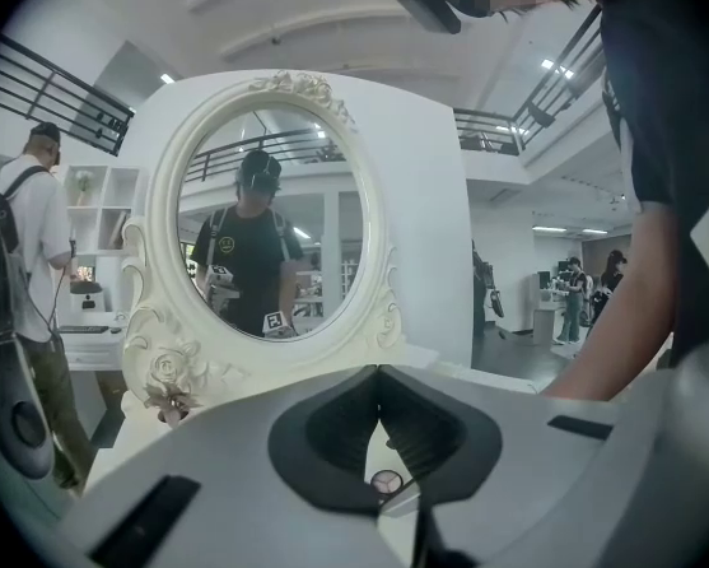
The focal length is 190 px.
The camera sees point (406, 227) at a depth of 0.84 m.
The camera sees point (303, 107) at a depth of 0.41 m.
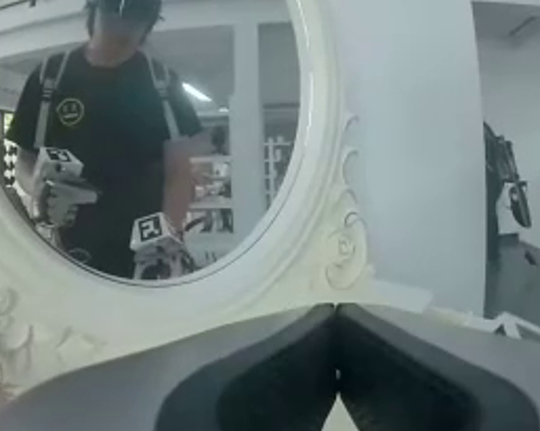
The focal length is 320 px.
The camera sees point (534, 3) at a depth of 1.90 m.
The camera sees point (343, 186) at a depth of 0.55 m.
